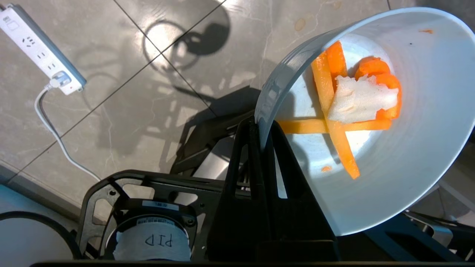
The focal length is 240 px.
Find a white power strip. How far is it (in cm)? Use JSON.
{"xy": [41, 48], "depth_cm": 58.2}
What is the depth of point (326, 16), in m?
0.685
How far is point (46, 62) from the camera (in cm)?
59.7
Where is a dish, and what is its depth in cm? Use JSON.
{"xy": [408, 155], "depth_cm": 13.6}
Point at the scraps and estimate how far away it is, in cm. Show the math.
Location: (352, 100)
Edges: (360, 121), (369, 77)
Size in the image = sqrt((369 - 360)^2 + (121 - 77)^2) = 45 px
True size: about 2.3 cm
Distance from the camera = focal length * true size / size in the image = 240 * 2.3 / 45 = 12.3 cm
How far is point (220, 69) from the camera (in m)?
0.708
